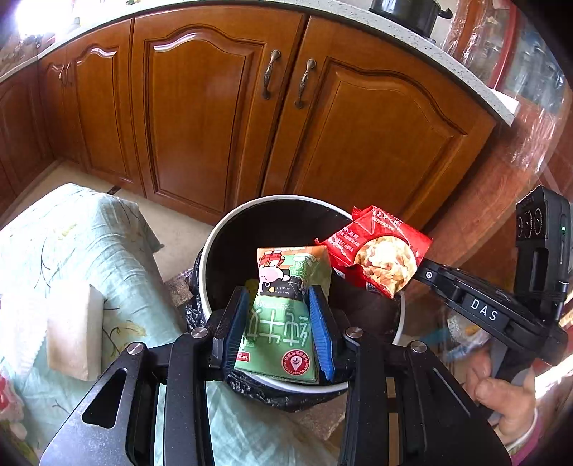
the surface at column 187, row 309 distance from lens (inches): 7
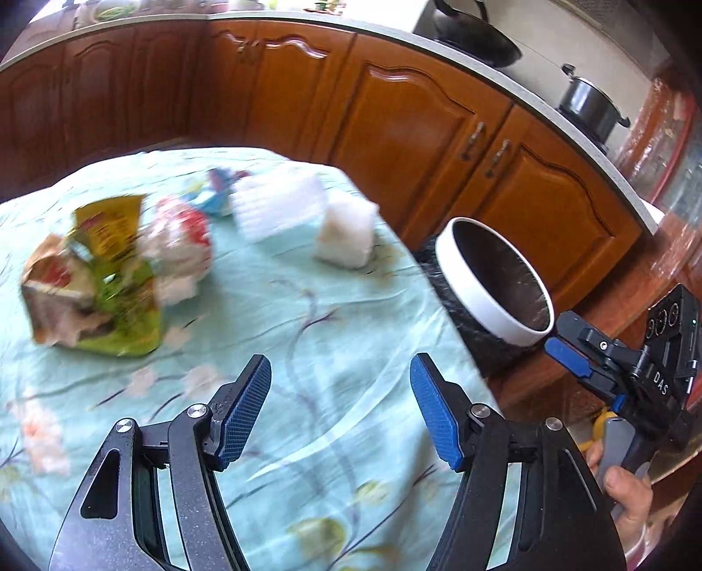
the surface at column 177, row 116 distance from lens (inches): 40
